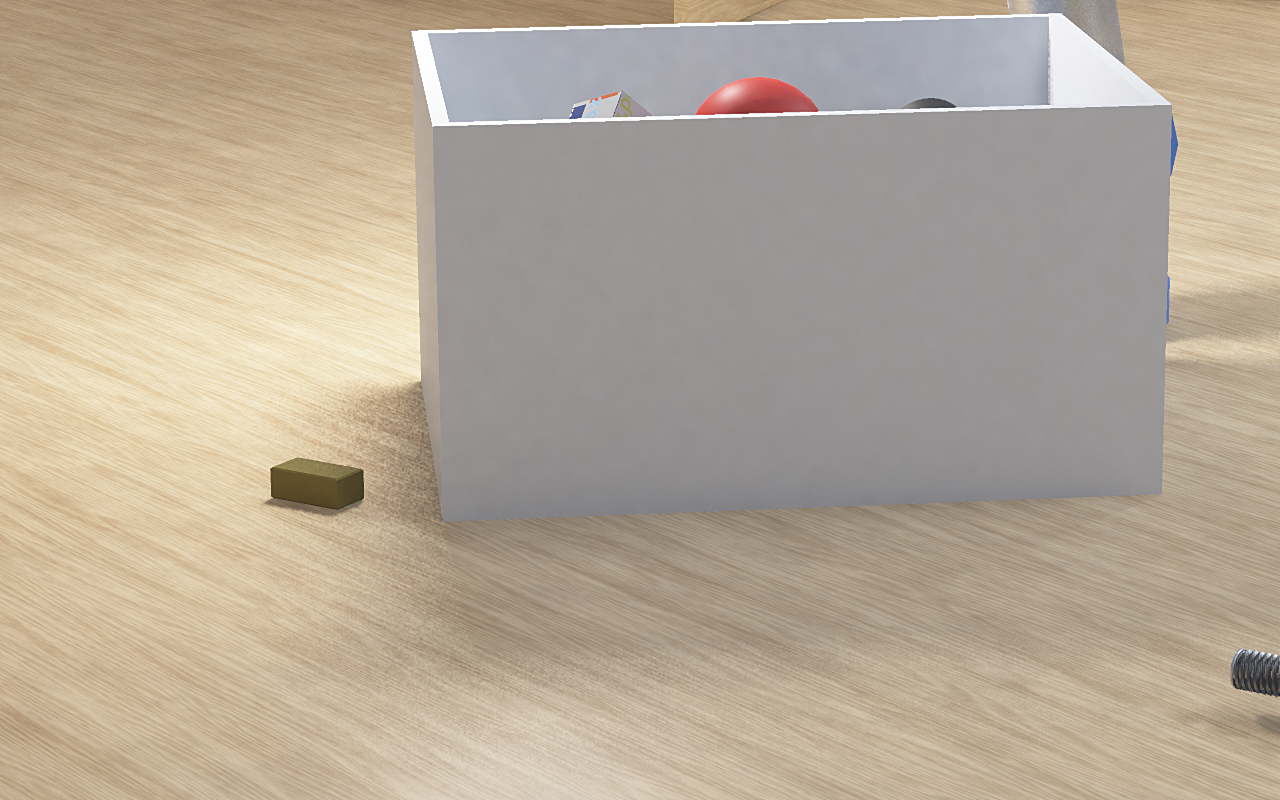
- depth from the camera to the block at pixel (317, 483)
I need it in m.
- around 2.12 m
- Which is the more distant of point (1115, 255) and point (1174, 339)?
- point (1174, 339)
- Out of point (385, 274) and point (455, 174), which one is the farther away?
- point (385, 274)
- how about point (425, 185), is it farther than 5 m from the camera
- nope
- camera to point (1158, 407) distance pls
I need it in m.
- around 2.11 m
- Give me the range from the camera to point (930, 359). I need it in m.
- around 2.09 m
